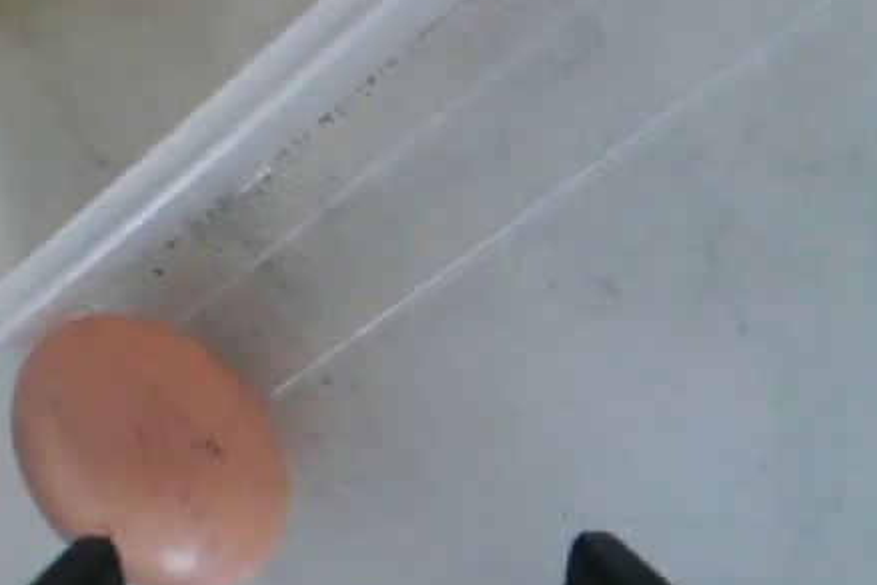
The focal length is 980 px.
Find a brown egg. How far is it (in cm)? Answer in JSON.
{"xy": [147, 445], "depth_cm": 16.6}
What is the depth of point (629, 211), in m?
0.181
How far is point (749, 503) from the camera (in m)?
0.191
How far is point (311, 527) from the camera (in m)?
0.212
